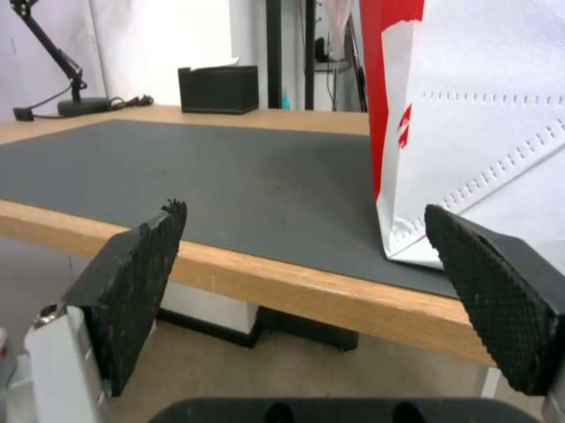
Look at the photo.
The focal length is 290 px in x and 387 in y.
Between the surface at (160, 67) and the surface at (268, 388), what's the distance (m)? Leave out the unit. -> 0.95
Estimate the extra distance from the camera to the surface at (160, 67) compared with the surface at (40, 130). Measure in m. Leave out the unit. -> 0.27
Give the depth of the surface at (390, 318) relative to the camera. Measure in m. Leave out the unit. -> 0.22
